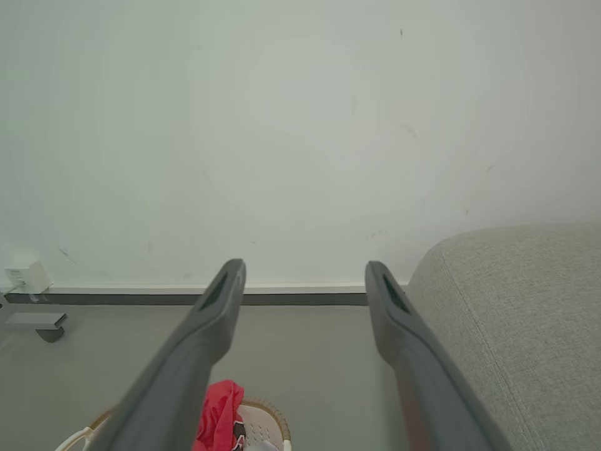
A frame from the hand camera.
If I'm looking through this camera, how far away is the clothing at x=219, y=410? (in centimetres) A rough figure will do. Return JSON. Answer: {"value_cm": 41}
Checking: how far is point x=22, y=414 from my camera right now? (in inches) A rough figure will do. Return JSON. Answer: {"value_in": 24}
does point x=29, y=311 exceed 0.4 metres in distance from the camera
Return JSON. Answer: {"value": true}
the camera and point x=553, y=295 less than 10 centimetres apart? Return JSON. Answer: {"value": false}
